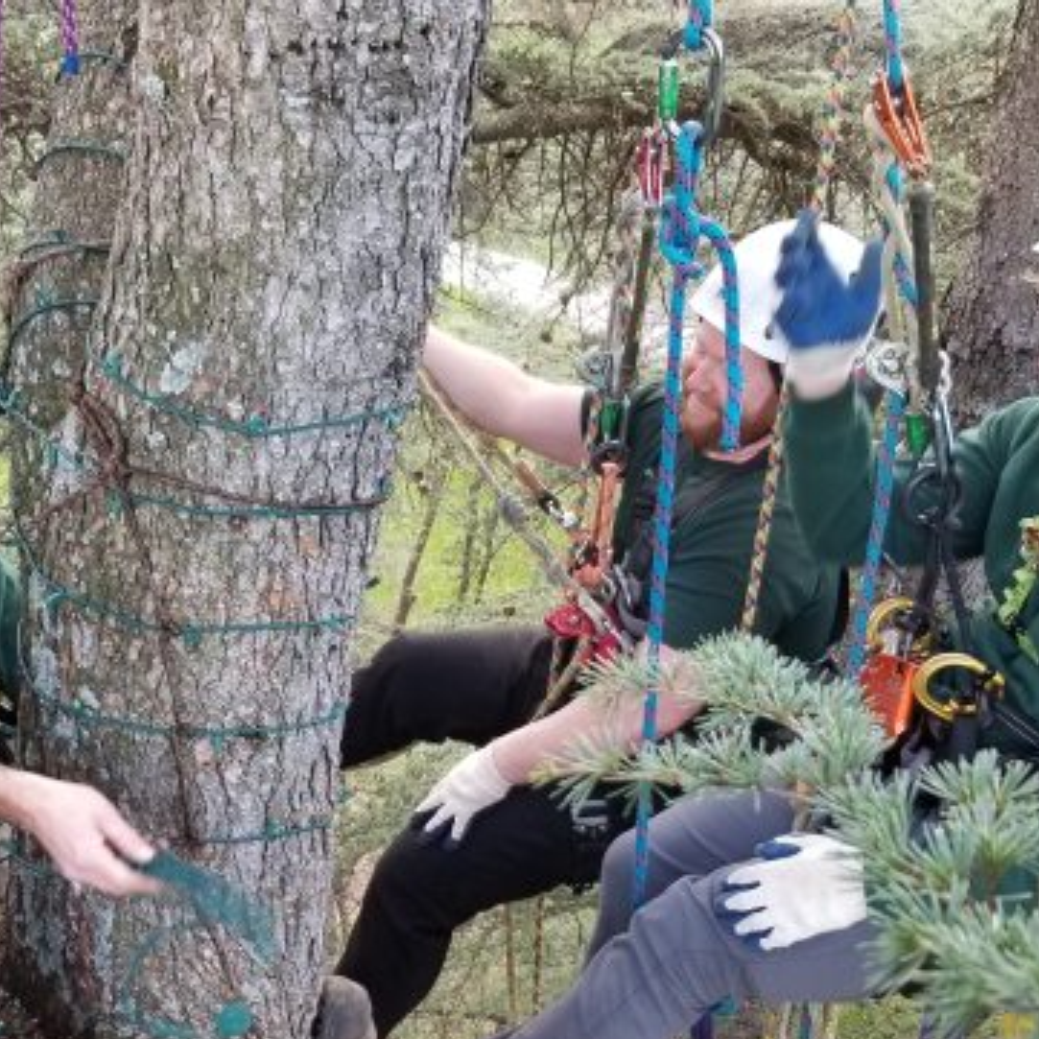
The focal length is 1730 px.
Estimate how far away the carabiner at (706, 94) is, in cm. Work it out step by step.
Edges: (717, 30), (706, 144)
Actual span ≈ 14.4 cm
Span in pixels = √((717 − 706)² + (144 − 30)²) = 115 px
Depth = focal length × actual span / span in pixels = 1730 × 14.4 / 115 = 216.6 cm
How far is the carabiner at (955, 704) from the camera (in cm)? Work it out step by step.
Edges: (910, 686), (1003, 686)
Actual span ≈ 14.2 cm
Span in pixels = 1003 − 910 = 93 px
Depth = focal length × actual span / span in pixels = 1730 × 14.2 / 93 = 264.2 cm
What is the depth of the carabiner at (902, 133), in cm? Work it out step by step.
Edges: (886, 77), (913, 177)
Actual span ≈ 13.2 cm
Span in pixels = √((913 − 886)² + (177 − 77)²) = 104 px
Depth = focal length × actual span / span in pixels = 1730 × 13.2 / 104 = 219.6 cm
